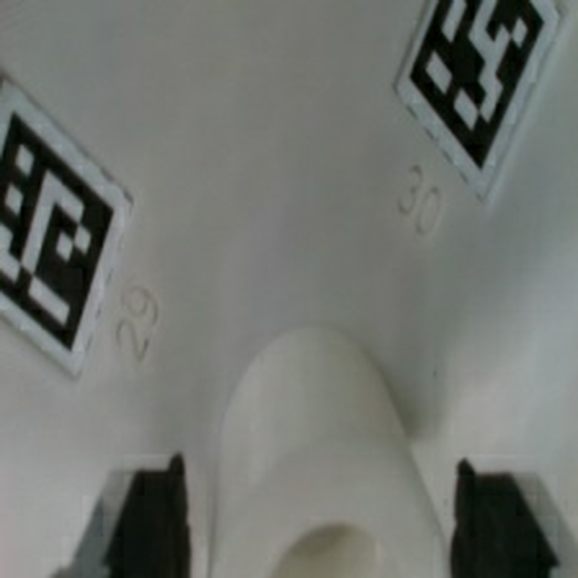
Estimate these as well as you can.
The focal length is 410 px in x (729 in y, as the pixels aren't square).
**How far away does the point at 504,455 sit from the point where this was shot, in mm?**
99 mm

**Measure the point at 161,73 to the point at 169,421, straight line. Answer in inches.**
1.6 in

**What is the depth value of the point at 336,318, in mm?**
88 mm

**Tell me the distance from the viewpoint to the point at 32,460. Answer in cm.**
8.6 cm

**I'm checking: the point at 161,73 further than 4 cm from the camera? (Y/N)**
Y

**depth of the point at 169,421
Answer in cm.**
8.8 cm

